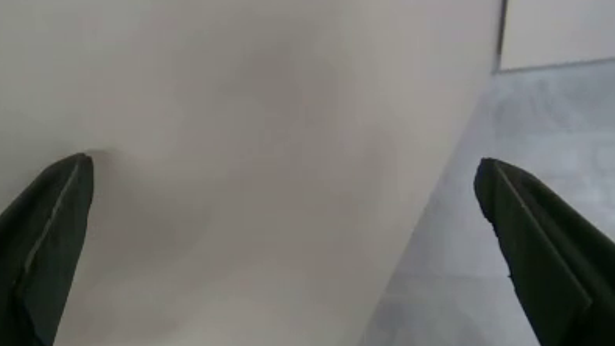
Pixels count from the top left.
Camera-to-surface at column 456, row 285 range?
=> ~644 millimeters
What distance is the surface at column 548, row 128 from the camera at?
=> ~667 millimeters
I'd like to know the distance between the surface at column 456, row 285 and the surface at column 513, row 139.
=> ~197 millimeters
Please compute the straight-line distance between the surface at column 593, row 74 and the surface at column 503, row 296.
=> ~297 millimeters
